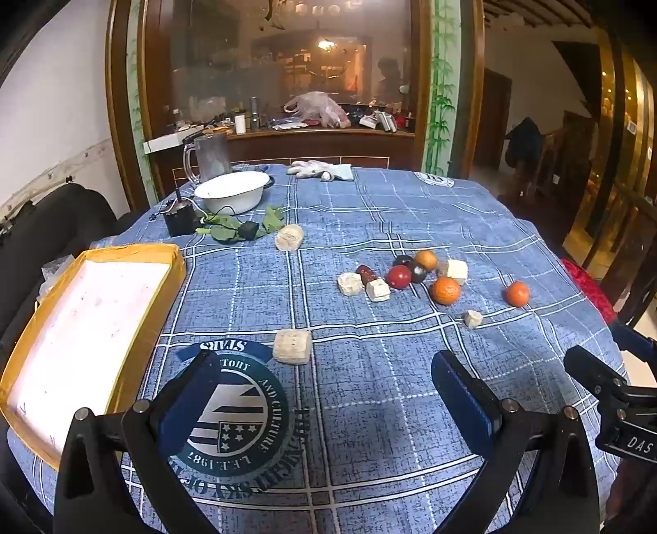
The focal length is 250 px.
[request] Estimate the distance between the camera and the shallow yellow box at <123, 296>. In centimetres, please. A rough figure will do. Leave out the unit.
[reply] 27
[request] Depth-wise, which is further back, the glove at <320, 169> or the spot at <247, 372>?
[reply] glove at <320, 169>
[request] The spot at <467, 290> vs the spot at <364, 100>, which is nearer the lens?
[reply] spot at <467, 290>
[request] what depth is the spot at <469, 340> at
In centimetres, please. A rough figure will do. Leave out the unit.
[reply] 23
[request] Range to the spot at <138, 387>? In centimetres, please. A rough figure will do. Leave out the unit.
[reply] 18
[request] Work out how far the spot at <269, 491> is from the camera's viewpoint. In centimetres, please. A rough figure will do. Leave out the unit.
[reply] 13
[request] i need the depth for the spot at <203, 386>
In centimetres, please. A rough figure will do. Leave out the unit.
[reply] 9
